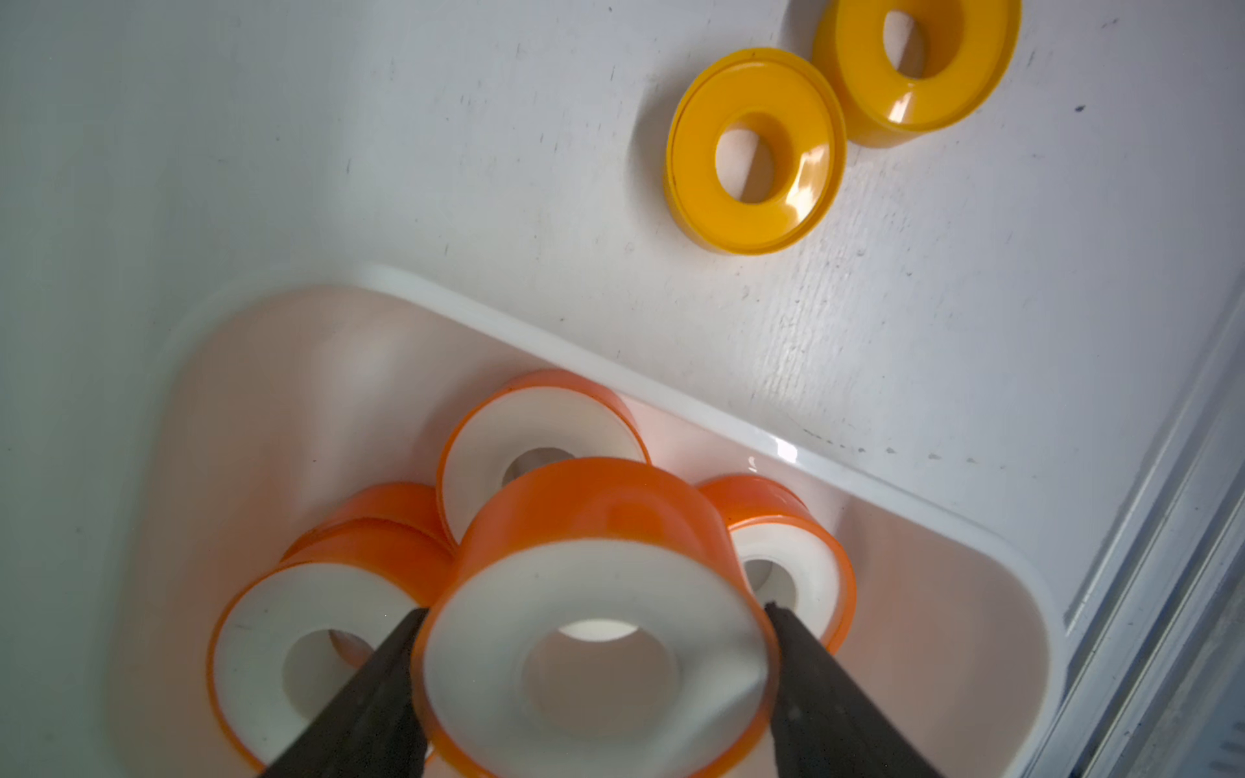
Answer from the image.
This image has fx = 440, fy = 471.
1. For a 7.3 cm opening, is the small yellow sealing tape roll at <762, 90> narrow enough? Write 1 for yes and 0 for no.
1
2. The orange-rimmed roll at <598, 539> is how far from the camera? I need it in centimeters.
The camera is 7 cm from the orange-rimmed roll at <598, 539>.
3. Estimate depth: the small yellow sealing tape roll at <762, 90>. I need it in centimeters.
Looks like 13 cm.
